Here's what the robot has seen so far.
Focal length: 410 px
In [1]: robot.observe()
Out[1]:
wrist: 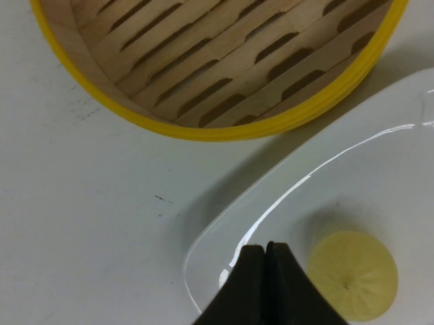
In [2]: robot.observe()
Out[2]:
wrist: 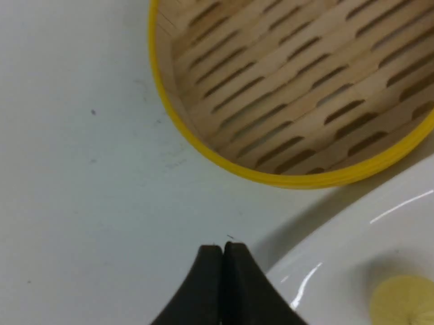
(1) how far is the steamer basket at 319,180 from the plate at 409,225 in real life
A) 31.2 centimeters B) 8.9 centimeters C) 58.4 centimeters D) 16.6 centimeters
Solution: B
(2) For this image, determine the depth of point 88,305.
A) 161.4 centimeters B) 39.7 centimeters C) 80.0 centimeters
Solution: B
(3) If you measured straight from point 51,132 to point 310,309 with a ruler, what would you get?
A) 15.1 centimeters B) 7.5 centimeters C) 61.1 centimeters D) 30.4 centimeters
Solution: D
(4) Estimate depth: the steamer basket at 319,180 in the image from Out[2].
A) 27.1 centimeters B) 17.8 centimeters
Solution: A
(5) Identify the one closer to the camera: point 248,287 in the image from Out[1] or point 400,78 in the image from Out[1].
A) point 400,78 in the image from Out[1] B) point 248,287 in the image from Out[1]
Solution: B
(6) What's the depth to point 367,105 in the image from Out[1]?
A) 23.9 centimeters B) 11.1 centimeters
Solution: A
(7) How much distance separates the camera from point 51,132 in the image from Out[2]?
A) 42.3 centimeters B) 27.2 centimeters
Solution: A
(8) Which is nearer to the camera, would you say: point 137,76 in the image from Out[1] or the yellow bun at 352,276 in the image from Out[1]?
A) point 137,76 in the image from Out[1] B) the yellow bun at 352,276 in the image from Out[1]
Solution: B
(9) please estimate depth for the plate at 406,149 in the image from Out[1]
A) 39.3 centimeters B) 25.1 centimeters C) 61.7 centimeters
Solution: B
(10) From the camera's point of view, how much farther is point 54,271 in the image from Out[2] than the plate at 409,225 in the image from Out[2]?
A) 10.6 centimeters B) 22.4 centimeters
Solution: A
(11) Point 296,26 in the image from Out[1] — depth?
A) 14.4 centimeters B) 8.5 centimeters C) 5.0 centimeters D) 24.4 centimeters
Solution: D
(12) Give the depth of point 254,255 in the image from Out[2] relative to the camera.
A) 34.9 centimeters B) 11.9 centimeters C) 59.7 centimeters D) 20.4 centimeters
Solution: A
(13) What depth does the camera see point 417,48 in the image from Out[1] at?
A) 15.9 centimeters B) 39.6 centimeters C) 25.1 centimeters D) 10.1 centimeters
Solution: C
